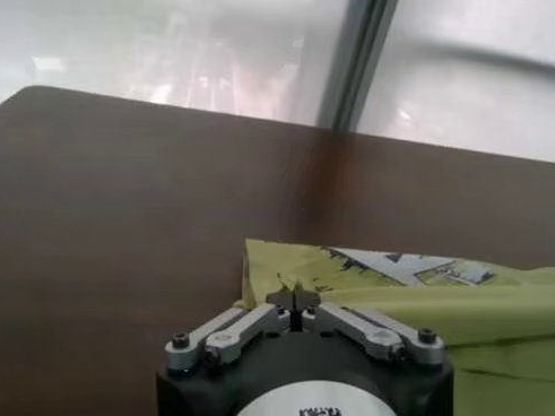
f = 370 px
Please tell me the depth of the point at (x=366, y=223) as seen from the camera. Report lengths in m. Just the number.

0.391

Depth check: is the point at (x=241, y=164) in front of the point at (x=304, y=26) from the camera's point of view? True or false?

true

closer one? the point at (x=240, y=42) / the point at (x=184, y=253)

point at (x=184, y=253)

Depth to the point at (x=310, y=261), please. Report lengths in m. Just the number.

0.322

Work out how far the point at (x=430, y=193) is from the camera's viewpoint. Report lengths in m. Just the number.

0.459

